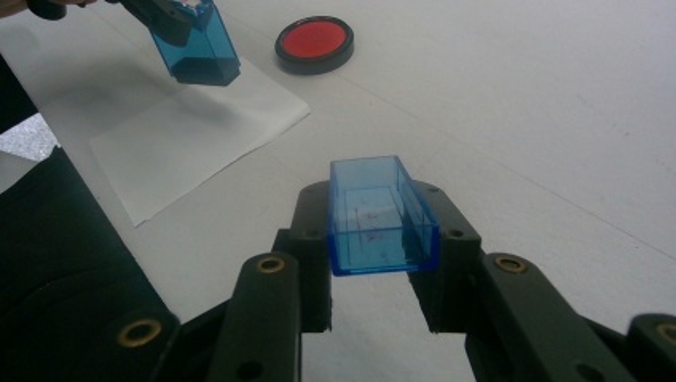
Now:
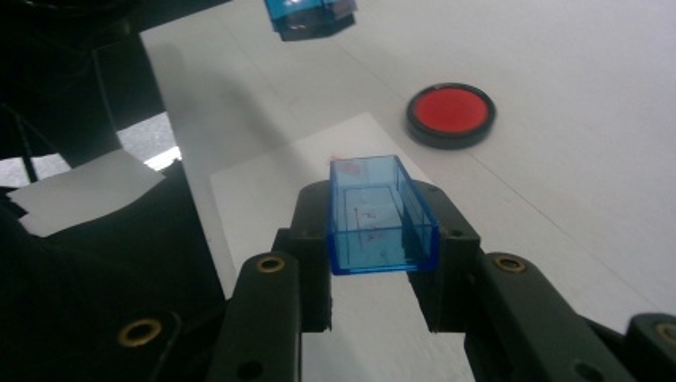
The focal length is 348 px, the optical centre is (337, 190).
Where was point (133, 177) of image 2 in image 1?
[1, 167]
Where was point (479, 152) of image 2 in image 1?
[344, 70]
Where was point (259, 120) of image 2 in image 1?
[133, 82]
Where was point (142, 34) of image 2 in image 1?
out of view
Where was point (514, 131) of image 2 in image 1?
[371, 49]
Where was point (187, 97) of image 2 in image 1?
[49, 75]
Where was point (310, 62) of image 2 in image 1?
hidden
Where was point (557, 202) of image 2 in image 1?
[410, 97]
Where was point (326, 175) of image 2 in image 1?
[208, 117]
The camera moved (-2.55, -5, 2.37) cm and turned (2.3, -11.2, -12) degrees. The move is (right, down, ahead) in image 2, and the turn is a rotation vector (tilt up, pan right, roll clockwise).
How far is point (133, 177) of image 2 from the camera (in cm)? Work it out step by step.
Same point in image 1: (1, 167)
Lens distortion: small
With the camera's turn undone = (1, 167) rotated by (-2.3, 11.2, 12) degrees = (122, 130)
Parallax in y = 130 - 177 = -47 px
Pixels from centre = 130 - 190 = -60 px
Depth = (focal length × move down - pixels from centre × move ahead) / parallax = (348 × (-5) - (-60) × 2.37) / (-47) = (-1740 - (-142.2)) / (-47) = -1597.8 / (-47) = 34.0 cm
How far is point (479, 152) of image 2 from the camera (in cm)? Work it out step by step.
Same point in image 1: (344, 70)
Lens distortion: small
With the camera's turn undone = (344, 70) rotated by (-2.3, 11.2, 12) degrees = (436, 93)
Parallax in y = 93 - 152 = -59 px
Pixels from centre = 93 - 190 = -97 px
Depth = (focal length × move down - pixels from centre × move ahead) / parallax = (348 × (-5) - (-97) × 2.37) / (-59) = (-1740 - (-229.89)) / (-59) = -1510.11 / (-59) = 25.6 cm
